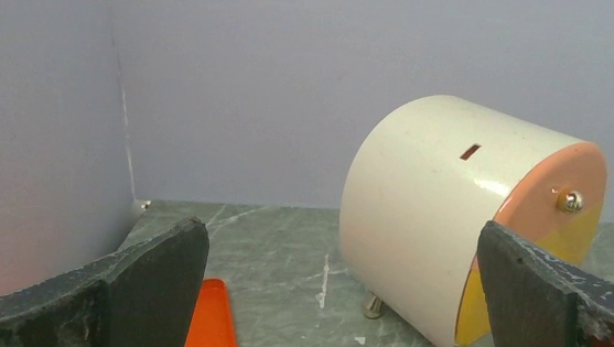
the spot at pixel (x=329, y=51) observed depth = 26.3 in
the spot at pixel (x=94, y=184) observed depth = 25.8 in
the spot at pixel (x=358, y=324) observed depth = 21.5 in
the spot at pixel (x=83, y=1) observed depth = 23.7 in
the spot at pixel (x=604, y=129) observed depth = 26.7 in
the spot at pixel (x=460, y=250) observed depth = 14.5 in
